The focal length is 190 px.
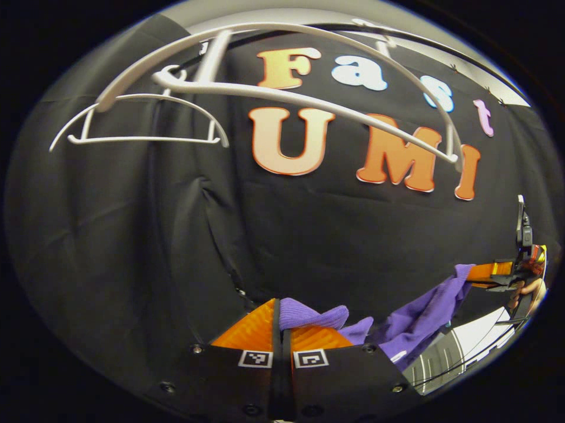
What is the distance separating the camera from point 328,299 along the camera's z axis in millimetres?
933

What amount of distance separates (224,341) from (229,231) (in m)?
0.842

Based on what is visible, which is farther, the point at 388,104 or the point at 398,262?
the point at 398,262

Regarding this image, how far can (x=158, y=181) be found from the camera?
21.32 inches

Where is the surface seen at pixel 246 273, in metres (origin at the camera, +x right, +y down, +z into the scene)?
(-0.203, 0.395, 0.990)

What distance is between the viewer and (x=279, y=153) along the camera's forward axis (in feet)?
2.355

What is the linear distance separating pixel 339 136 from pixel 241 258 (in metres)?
0.809

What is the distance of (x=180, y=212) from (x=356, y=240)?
755 millimetres

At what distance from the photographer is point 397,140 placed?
0.582 m

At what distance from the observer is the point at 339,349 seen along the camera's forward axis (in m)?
0.070

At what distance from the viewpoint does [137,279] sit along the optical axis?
0.428 meters

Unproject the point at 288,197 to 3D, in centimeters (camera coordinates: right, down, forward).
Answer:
(2.3, -6.5, 77.8)

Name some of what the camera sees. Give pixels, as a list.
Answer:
- purple garment (413, 319)

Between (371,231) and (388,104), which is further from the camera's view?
(371,231)

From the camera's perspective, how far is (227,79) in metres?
0.603

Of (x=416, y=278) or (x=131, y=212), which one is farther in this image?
(x=416, y=278)

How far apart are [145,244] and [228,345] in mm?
584

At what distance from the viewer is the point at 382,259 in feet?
2.583
